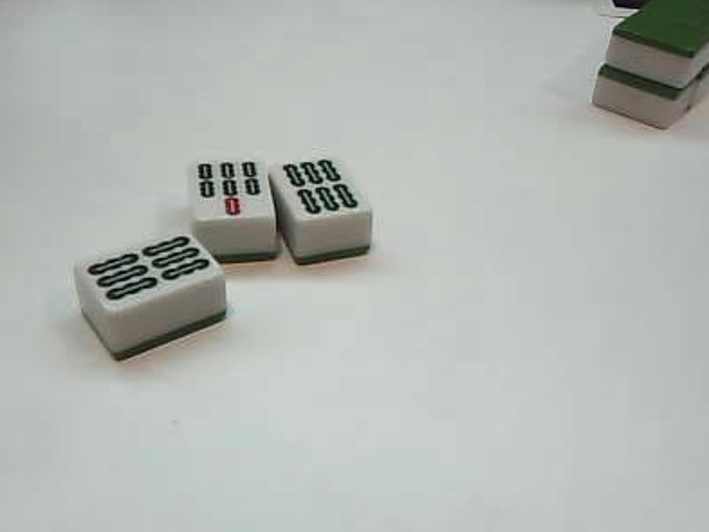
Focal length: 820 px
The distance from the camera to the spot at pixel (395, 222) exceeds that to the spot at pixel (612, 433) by 3.5 inches.
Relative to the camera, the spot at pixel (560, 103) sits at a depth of 18.0 inches.
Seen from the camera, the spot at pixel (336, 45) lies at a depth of 19.8 inches.
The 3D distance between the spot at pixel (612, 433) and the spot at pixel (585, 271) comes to 3.4 inches.
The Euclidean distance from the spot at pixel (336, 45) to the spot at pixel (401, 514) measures 13.3 inches.
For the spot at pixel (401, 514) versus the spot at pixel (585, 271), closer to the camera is the spot at pixel (401, 514).
